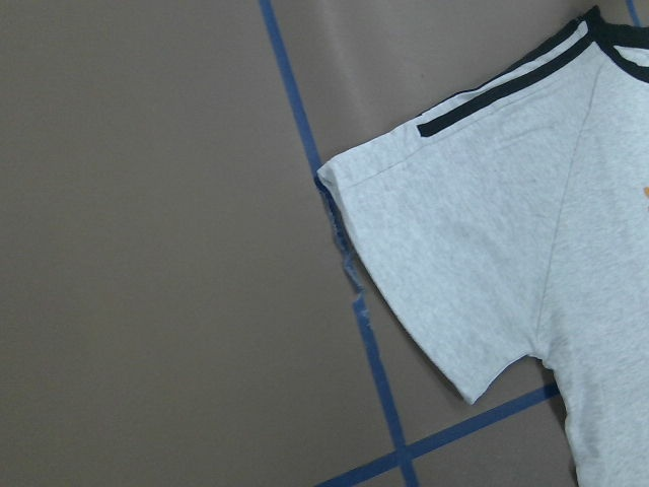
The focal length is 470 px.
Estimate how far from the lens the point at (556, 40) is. ~46.4 centimetres
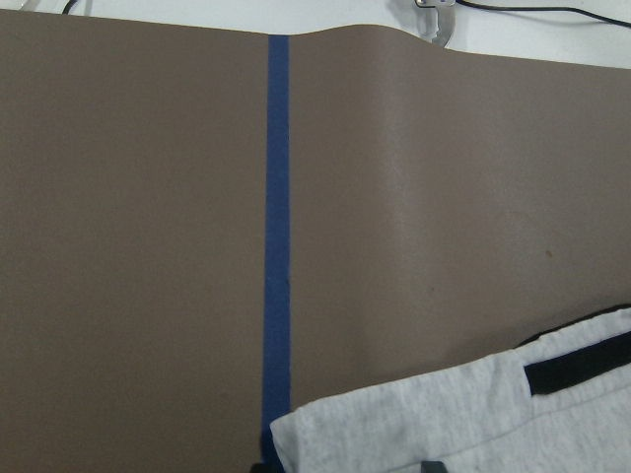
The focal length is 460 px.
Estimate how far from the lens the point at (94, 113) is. ~20.2 centimetres
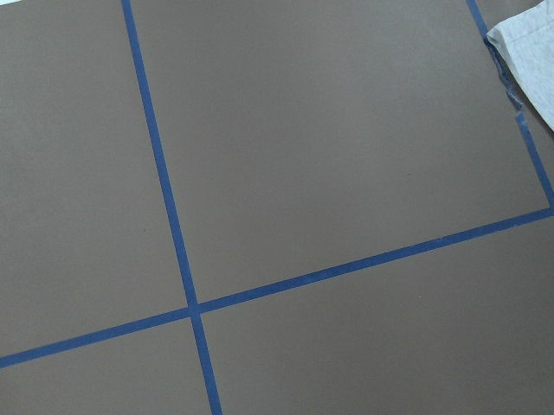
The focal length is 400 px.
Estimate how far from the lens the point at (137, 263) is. ~41.9 centimetres
